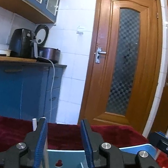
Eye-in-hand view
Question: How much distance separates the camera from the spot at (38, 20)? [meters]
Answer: 1.350m

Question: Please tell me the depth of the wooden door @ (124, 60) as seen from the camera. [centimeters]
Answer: 136.2cm

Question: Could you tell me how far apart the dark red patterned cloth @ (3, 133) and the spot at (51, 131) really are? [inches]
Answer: 6.0in

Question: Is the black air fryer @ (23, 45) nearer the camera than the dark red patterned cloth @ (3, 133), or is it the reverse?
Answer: The dark red patterned cloth

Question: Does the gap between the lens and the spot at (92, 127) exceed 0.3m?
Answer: Yes

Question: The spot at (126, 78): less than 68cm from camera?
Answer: No

